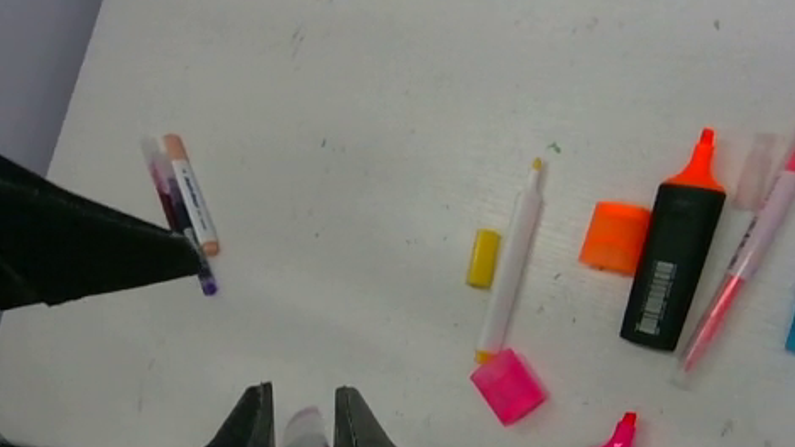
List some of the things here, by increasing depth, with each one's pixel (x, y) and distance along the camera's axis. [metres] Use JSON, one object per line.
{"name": "clear pink cap", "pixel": [755, 176], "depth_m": 0.287}
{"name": "orange marker", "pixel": [687, 207], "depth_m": 0.289}
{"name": "orange cap", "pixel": [697, 173], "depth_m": 0.293}
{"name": "orange cap", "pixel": [616, 232], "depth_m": 0.311}
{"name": "pink cap", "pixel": [506, 383], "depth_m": 0.331}
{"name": "yellow marker", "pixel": [528, 204], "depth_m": 0.345}
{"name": "yellow cap", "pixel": [482, 256], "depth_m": 0.357}
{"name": "orange cap", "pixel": [173, 144], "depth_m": 0.548}

